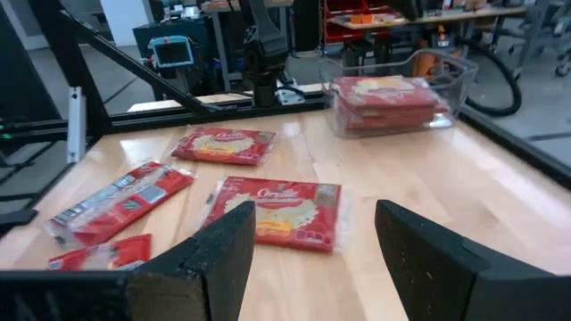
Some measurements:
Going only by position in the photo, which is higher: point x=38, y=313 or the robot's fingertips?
the robot's fingertips
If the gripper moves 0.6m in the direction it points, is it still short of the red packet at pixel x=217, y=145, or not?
no
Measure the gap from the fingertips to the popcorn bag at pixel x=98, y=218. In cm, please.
36.0cm
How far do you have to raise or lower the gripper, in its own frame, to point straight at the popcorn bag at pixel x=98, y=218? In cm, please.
13.8cm down
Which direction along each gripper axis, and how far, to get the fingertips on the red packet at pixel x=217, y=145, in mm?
133mm left, then 95mm down, then 384mm forward
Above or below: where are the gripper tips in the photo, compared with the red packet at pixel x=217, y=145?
below
